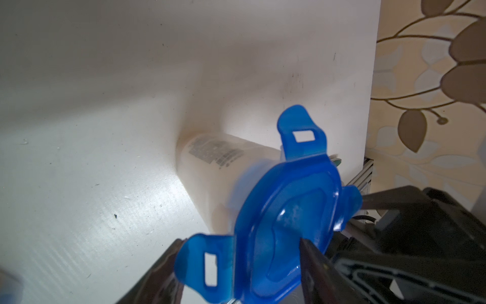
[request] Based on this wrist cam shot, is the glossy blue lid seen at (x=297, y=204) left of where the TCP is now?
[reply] No
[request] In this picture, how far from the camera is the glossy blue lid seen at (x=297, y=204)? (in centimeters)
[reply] Approximately 9.3cm
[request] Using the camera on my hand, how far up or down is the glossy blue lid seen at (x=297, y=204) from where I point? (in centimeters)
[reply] Up: 2.2cm
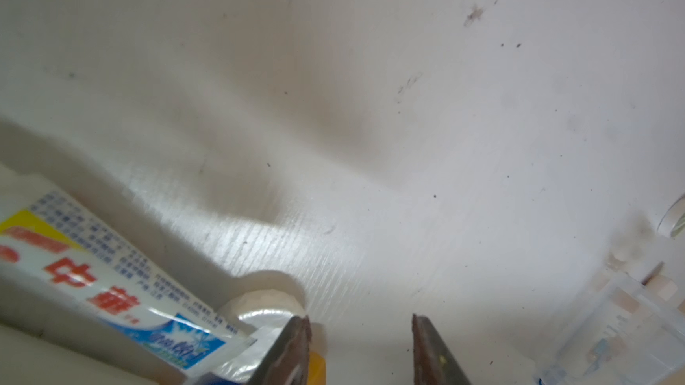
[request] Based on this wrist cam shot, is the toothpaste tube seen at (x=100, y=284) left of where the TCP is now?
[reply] Yes
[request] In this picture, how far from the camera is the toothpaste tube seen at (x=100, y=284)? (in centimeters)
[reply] Approximately 7.9cm
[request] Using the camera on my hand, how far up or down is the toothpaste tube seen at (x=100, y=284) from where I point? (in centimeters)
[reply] Up: 2.6cm
